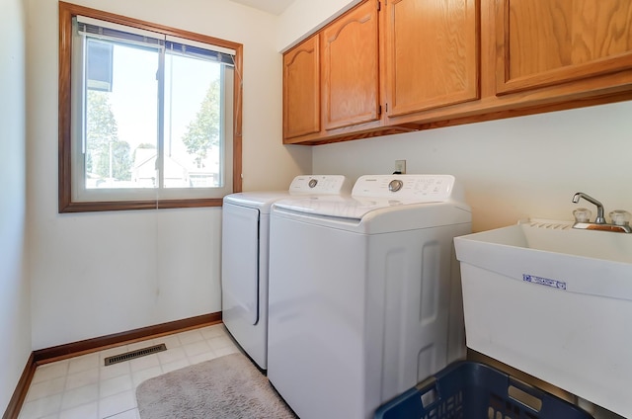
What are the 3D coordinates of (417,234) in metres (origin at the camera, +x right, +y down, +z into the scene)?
(0.38, 0.09, 1.16)

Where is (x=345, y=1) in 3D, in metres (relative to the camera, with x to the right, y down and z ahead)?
(0.17, -1.22, 1.83)

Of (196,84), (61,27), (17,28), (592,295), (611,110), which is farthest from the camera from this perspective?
(196,84)

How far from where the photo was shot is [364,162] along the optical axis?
7.30 feet

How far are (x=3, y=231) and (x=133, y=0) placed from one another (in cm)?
160

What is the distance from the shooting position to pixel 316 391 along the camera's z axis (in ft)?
4.11

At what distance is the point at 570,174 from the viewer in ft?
4.11

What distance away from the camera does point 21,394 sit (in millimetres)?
1521

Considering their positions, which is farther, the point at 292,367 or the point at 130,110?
the point at 130,110

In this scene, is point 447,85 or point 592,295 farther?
point 447,85

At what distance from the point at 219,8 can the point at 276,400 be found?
2.60 m

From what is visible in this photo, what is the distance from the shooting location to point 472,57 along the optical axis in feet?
4.13

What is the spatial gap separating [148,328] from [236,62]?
2038 millimetres

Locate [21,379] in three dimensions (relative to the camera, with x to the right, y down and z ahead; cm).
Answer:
(-148, 85, 157)

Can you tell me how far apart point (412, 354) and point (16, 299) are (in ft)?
6.13

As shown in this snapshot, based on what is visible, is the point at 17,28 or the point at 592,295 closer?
the point at 592,295

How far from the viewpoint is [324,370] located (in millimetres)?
1205

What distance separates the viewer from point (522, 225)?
1.29m

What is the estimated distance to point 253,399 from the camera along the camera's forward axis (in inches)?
61.3

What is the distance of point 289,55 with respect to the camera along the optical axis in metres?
2.48

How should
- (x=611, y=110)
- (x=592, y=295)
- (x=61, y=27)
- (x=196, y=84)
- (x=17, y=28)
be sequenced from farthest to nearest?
1. (x=196, y=84)
2. (x=61, y=27)
3. (x=17, y=28)
4. (x=611, y=110)
5. (x=592, y=295)

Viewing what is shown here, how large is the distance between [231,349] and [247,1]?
2.49 meters

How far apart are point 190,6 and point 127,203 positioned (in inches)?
56.5
